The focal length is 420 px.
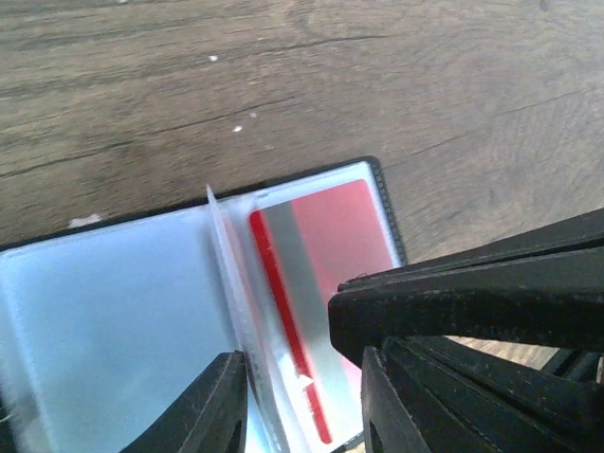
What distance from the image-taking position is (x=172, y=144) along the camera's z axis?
141mm

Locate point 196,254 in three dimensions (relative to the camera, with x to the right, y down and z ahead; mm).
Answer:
(-35, 9, 136)

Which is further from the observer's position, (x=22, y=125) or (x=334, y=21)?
(x=334, y=21)

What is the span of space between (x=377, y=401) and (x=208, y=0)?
148 millimetres

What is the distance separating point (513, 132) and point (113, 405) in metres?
0.24

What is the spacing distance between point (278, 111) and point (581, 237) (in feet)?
0.38

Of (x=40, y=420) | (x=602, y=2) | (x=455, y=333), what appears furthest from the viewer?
(x=602, y=2)

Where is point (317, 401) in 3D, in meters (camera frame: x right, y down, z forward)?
(0.006, 0.062, 0.147)

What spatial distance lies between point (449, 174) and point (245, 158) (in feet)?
0.36

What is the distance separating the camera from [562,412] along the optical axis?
3.36 inches

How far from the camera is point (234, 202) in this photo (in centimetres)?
14.3

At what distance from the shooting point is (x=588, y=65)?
0.975 ft

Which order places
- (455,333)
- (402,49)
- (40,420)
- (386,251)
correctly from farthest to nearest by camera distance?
(402,49), (386,251), (40,420), (455,333)

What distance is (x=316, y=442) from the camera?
0.15 meters

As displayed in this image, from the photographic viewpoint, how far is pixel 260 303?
0.14m

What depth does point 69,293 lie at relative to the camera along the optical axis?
0.12 meters

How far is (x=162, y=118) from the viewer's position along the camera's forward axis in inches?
5.52

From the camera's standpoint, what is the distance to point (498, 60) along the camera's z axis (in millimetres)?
242

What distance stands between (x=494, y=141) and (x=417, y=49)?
0.07 m

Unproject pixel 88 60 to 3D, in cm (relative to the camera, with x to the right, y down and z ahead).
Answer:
(-6.8, -5.3, 13.1)

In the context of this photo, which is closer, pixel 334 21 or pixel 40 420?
pixel 40 420

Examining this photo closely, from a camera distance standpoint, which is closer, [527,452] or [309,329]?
[527,452]

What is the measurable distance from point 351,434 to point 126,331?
3.56 inches
